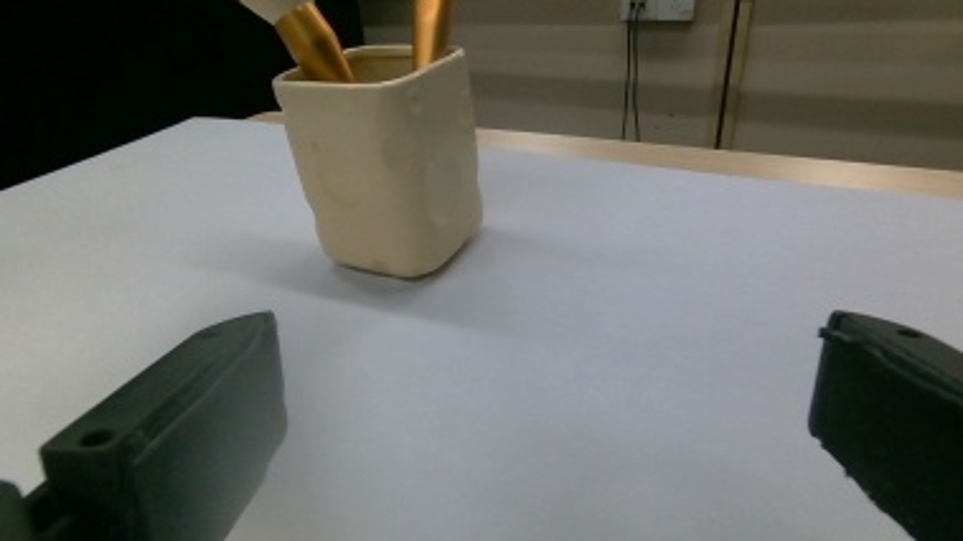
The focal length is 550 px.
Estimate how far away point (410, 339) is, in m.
0.269
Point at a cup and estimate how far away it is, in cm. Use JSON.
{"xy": [384, 153], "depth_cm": 26.2}
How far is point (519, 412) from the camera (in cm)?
22.4
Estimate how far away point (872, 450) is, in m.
0.078
